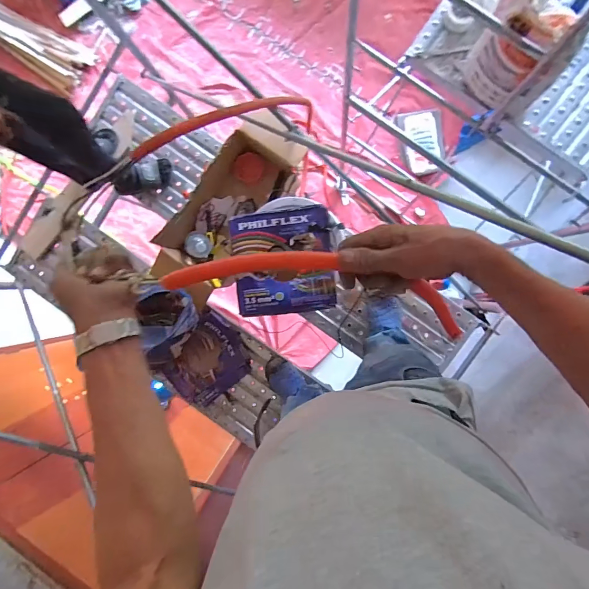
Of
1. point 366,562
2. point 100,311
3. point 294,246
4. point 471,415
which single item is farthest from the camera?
point 294,246

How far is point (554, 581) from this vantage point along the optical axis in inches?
7.01

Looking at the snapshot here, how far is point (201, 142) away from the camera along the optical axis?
161.2 centimetres

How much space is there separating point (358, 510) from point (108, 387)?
276 mm

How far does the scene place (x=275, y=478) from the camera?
32.1 cm

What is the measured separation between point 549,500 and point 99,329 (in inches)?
69.25

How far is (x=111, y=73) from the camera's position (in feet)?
5.482

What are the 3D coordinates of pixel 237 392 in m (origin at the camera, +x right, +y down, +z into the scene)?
(-0.233, 0.400, 1.493)

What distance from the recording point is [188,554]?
0.335 meters

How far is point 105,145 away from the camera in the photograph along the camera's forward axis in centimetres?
153.3

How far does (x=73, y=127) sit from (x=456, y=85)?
134.4 cm

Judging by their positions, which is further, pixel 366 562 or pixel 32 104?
pixel 32 104

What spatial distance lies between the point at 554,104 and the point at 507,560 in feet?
5.435

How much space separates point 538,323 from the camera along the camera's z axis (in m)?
0.367

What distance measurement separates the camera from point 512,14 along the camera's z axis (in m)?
0.949

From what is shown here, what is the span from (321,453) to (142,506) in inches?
6.77

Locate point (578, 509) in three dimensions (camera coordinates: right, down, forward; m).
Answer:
(1.080, 0.817, 1.358)

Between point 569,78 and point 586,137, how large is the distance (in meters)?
0.226

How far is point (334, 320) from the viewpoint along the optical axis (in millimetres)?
1466

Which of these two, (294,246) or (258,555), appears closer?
(258,555)

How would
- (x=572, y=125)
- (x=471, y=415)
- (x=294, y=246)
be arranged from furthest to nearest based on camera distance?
(x=572, y=125) → (x=294, y=246) → (x=471, y=415)

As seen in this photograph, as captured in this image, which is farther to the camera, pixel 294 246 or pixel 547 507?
pixel 547 507

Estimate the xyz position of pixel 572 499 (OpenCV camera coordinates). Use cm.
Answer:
(107.3, 79.1, 138.0)
